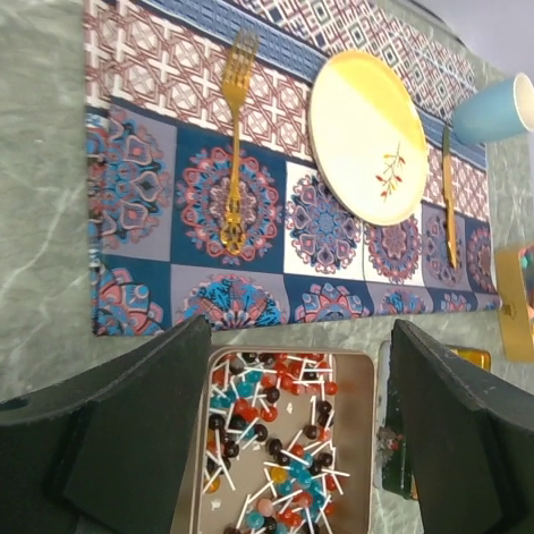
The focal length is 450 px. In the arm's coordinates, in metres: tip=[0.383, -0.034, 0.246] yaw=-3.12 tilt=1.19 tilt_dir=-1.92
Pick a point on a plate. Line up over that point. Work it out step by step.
Plate: at (366, 129)
Where the gripper would land: (103, 334)
Error right in the image ≈ 0.274 m
Error up in the image ≈ 0.250 m
Image right, in the arm's axes = (cos(yaw), sin(yaw)) = (cos(-3.12), sin(-3.12)) = (-1.000, -0.022)
Image up, in the arm's axes = (-sin(yaw), cos(yaw)) = (0.022, -1.000)
Move = error right * image right + error up * image up = 0.274 * (-1.000, -0.022) + 0.250 * (0.022, -1.000) = (-0.269, -0.256) m
New position = tip + move = (0.383, -0.034) + (-0.269, -0.256) = (0.114, -0.290) m
Length of the move = sqrt((-0.269)^2 + (-0.256)^2) = 0.371 m
Lined up before the move (within 0.02 m)? 0.371 >= 0.02, so no
